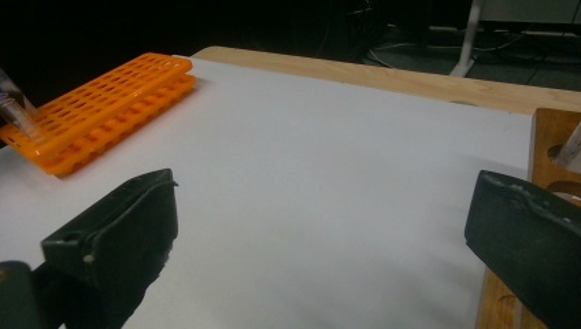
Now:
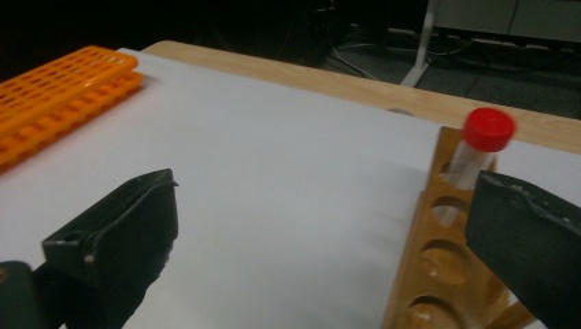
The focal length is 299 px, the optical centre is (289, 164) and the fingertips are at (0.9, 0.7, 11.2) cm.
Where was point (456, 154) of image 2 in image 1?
[572, 134]
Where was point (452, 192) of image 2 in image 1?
[568, 177]
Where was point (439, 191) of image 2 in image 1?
[550, 176]
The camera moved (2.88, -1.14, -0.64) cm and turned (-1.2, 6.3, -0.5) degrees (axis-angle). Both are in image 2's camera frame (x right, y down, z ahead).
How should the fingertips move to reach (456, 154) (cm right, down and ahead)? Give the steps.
Match in image 1: (572, 134)
Lens distortion: small
Without the rotation = (572, 134) rotated by (1.2, -6.3, 0.5) degrees = (516, 133)
Disparity in x = 516 − 456 = 60 px
Pixels from centre = 516 − 289 = 227 px
Depth = (focal length × move right − pixels from centre × move ahead) / disparity = (299 × 2.88 − 227 × (-0.64)) / 60 = (861.12 − (-145.28)) / 60 = 1006.4 / 60 = 16.8 cm
Right of the camera = (x − centre x) × depth / focal length = (456 − 289) × 16.8 / 299 = 9.4 cm
Down from the camera = (y − centre y) × depth / focal length = (154 − 164) × 16.8 / 299 = -0.6 cm
Offset = (right, down, depth) − fingertips = (9.4, -0.6, 16.8) − (0.9, 0.7, 11.2) = (8.5, -1.3, 5.6) cm
Between the fingers? no
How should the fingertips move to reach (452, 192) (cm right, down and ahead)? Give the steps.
Match in image 1: (568, 177)
Lens distortion: small
Without the rotation = (568, 177) rotated by (1.2, -6.3, 0.5) degrees = (512, 172)
Disparity in x = 512 − 452 = 60 px
Pixels from centre = 512 − 289 = 223 px
Depth = (focal length × move right − pixels from centre × move ahead) / disparity = (299 × 2.88 − 223 × (-0.64)) / 60 = (861.12 − (-142.72)) / 60 = 1003.84 / 60 = 16.7 cm
Right of the camera = (x − centre x) × depth / focal length = (452 − 289) × 16.7 / 299 = 9.1 cm
Down from the camera = (y − centre y) × depth / focal length = (192 − 164) × 16.7 / 299 = 1.6 cm
Offset = (right, down, depth) − fingertips = (9.1, 1.6, 16.7) − (0.9, 0.7, 11.2) = (8.2, 0.9, 5.5) cm
Between the fingers? no
